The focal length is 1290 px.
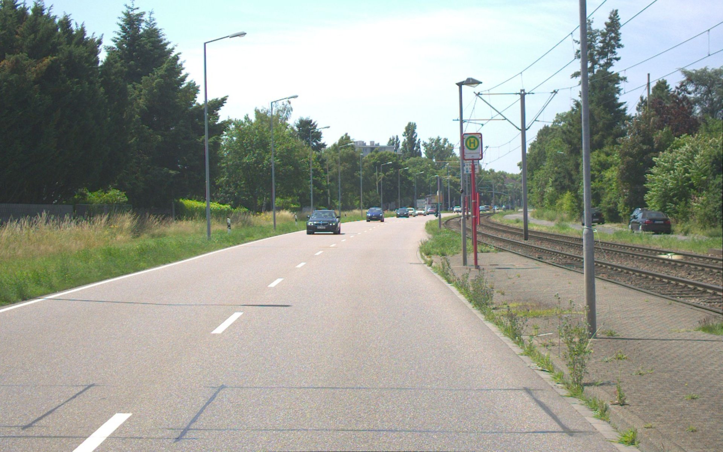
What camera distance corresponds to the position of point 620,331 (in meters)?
14.8

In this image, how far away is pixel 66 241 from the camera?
132 ft

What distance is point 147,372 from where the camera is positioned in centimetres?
1200

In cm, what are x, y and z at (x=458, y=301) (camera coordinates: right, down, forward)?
(162, 131, 2104)

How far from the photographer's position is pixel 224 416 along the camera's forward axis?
9.58 metres

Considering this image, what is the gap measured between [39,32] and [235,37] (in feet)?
33.0

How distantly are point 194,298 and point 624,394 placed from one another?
11770mm

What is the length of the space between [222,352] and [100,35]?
5608 centimetres

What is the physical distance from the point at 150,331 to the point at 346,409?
6284mm

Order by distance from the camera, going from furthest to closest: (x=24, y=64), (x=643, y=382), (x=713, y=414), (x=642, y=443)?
(x=24, y=64), (x=643, y=382), (x=713, y=414), (x=642, y=443)

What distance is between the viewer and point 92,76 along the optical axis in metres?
59.2

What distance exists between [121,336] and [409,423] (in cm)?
671

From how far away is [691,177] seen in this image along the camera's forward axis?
77323mm

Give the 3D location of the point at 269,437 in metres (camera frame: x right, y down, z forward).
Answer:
(-0.60, 1.46, 8.76)

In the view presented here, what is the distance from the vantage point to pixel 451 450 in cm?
836

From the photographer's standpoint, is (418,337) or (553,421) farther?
(418,337)

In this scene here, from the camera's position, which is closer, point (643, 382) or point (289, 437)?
point (289, 437)

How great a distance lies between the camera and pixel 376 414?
32.0ft

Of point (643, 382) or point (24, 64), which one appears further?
point (24, 64)

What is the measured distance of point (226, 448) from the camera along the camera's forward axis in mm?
8357

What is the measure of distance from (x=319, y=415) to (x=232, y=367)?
2.91 meters

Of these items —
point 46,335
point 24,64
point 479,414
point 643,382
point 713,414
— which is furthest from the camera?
point 24,64

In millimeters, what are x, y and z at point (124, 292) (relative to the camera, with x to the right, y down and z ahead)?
(-4199, 1253, 23100)
